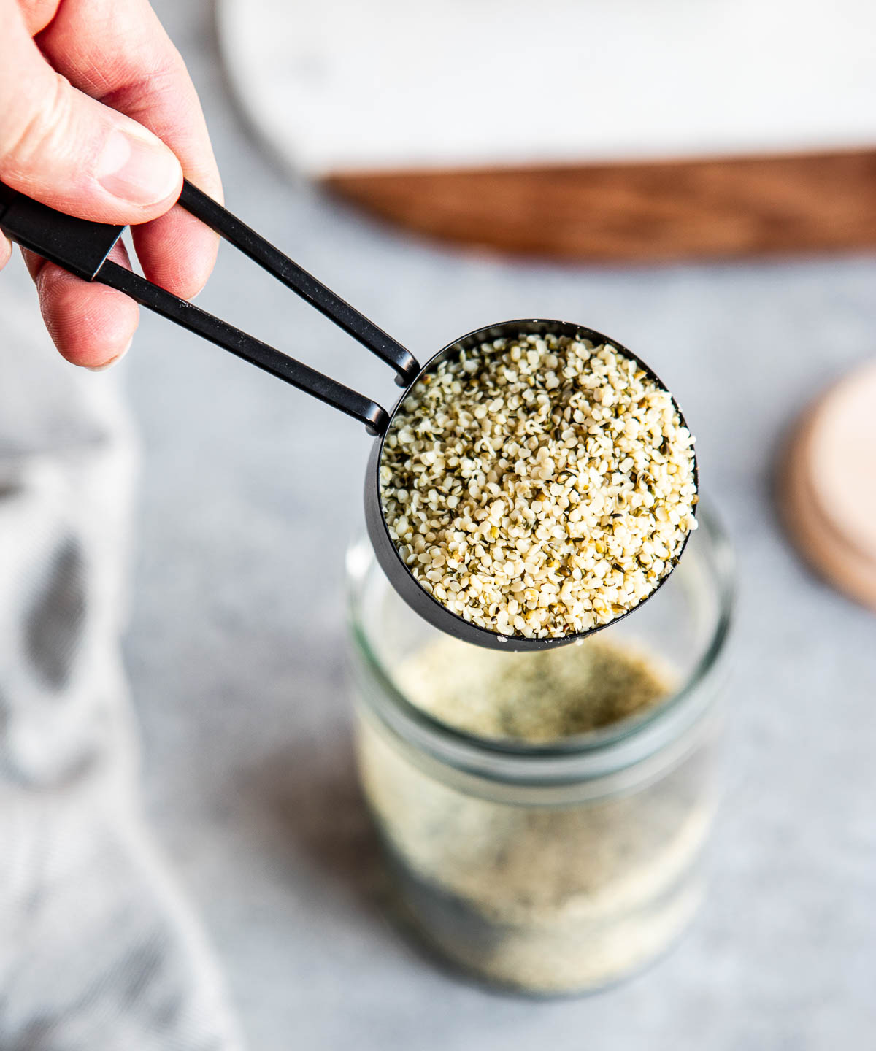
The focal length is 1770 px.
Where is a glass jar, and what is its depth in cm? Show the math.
Pixel: (553, 804)
Edge pixels: (436, 947), (725, 544)
Span in the image = √((725 − 436)² + (947 − 544)²) = 496 px
Real span ≈ 11.6 cm
Depth = focal length × real span ÷ span in the image = 1770 × 11.6 ÷ 496 = 41.4 cm
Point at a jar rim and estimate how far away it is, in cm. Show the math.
Pixel: (565, 749)
Edge pixels: (379, 714), (707, 677)
Span in the image = √((707 − 379)² + (714 − 677)²) = 330 px
Real span ≈ 7.1 cm
Depth = focal length × real span ÷ span in the image = 1770 × 7.1 ÷ 330 = 38.1 cm
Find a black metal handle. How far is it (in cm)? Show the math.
Pixel: (298, 282)
Edge pixels: (183, 189), (417, 372)
Span in the image = √((417 − 183)² + (372 − 189)²) = 297 px
Real span ≈ 5.5 cm
Depth = focal length × real span ÷ span in the image = 1770 × 5.5 ÷ 297 = 32.8 cm
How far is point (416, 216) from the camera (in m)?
0.534
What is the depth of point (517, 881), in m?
0.407
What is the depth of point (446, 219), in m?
0.533
